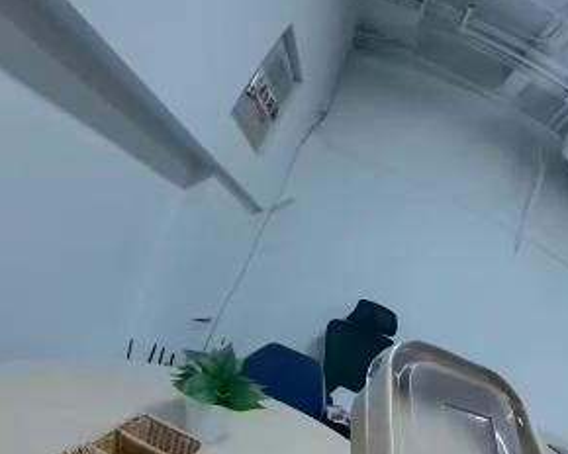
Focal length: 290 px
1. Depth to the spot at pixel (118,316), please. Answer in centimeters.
About 126.7 centimeters.
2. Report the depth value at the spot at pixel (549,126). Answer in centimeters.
About 181.8 centimeters.
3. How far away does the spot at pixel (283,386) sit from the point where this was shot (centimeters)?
About 110.0 centimeters.
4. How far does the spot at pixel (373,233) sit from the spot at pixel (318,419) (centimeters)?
About 130.1 centimeters.
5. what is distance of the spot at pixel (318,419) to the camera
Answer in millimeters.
About 1000 millimeters.
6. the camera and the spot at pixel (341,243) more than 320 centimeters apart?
No.
